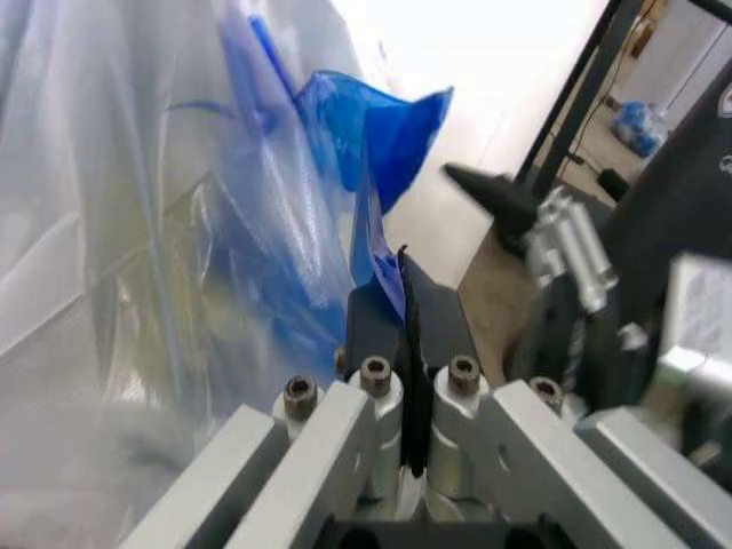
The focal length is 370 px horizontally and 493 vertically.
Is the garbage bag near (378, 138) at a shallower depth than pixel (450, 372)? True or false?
false

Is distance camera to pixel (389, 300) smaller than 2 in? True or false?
false

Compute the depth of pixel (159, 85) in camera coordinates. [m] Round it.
I'd estimate 0.23 m.

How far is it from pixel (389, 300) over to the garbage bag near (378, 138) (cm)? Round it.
~5 cm

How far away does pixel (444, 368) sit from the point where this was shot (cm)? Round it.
Depth: 9 cm.

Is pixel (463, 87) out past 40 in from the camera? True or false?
false

